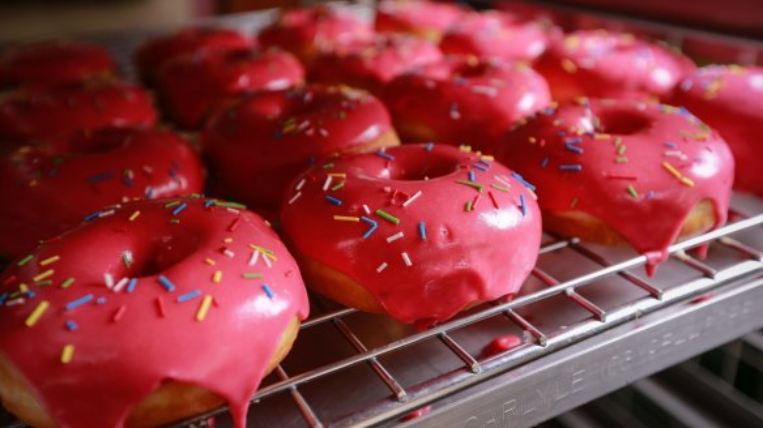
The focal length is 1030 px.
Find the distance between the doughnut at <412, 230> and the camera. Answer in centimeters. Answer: I'd say 36.3 centimeters.
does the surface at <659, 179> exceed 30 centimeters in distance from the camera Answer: Yes.
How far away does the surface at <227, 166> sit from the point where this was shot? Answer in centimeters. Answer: The surface at <227, 166> sits about 46.9 centimeters away.
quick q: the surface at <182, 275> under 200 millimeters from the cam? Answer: No.
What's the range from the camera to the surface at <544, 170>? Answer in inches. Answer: Its depth is about 16.6 inches.
